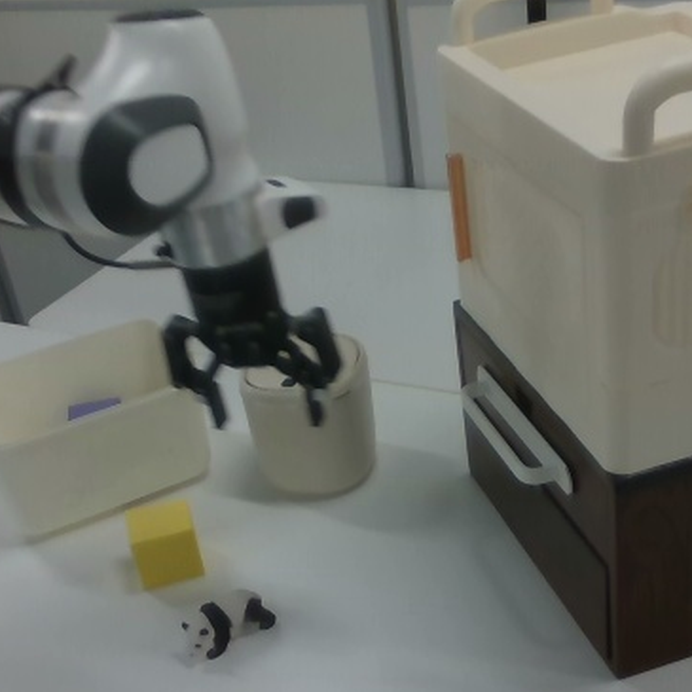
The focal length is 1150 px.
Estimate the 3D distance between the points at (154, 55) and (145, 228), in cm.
11.6
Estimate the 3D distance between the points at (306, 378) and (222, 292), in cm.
10.5
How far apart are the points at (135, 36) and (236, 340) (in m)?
0.257
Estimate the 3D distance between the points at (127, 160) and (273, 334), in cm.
22.3
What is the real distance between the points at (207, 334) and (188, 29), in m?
0.252
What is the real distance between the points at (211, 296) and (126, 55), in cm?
19.4
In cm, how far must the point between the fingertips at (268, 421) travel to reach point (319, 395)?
6.3
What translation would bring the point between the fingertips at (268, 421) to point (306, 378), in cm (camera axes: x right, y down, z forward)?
3.6, -3.5, -5.1
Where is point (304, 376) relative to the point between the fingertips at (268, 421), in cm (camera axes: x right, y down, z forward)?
3.4, -3.7, -5.2
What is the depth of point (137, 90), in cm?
77.3
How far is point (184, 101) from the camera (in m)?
0.794
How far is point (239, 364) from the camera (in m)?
0.962
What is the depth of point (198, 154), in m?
0.798
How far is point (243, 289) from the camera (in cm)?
89.7
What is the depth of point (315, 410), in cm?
97.7
